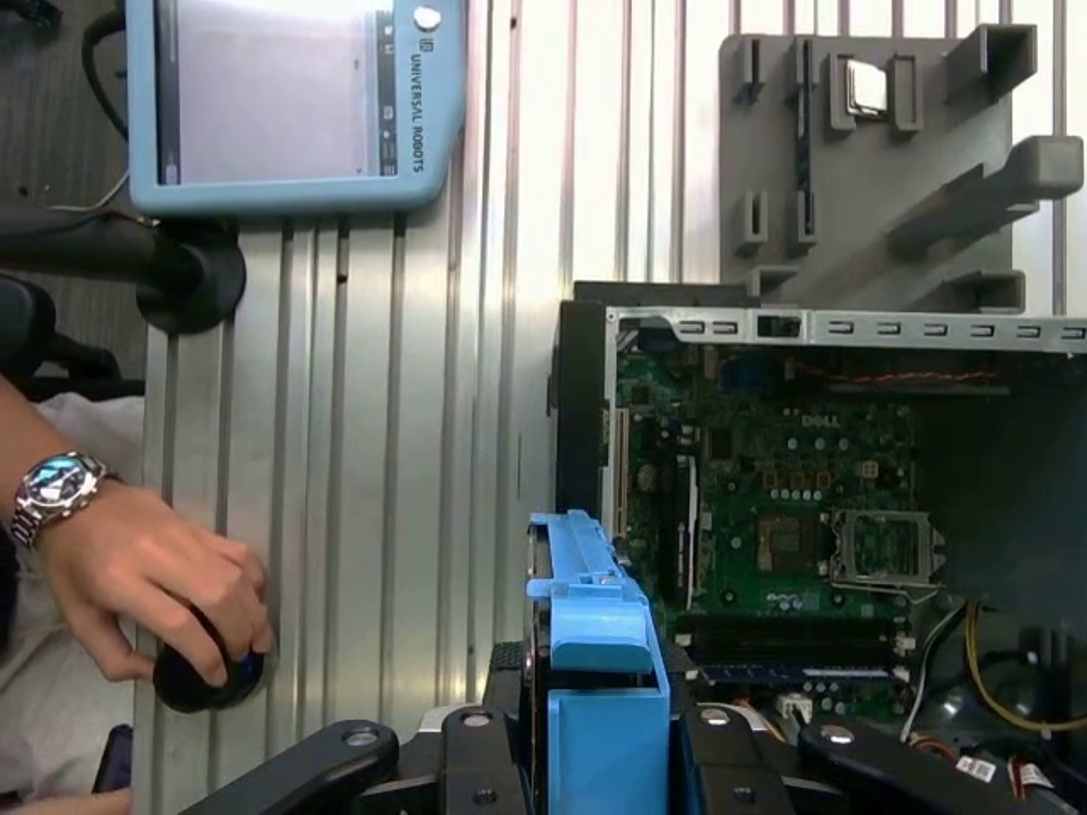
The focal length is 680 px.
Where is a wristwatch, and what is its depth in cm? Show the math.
Location: (51, 491)
Endpoints: (33, 468), (70, 515)
Span in pixels = sqrt((70 - 33)^2 + (515 - 468)^2) = 60 px
Real span: about 4.0 cm
Depth = focal length * real span / span in pixels = 680 * 4.0 / 60 = 45.3 cm
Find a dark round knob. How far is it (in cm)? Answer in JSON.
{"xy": [179, 683], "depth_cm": 41.8}
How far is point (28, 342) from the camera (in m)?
0.526
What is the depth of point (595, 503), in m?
0.302
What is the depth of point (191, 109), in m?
0.455
